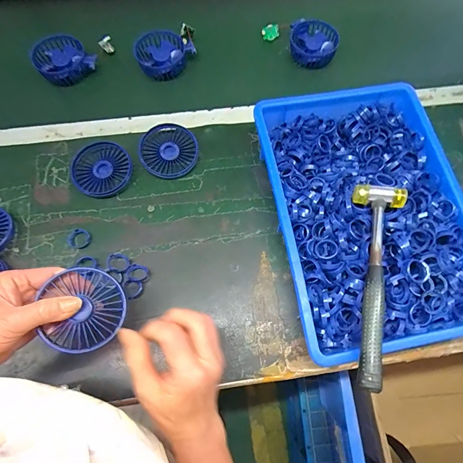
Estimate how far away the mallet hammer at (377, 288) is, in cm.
34.4
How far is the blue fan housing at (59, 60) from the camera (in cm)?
56.7
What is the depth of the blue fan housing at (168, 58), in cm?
56.8
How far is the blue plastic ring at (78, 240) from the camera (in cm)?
43.5
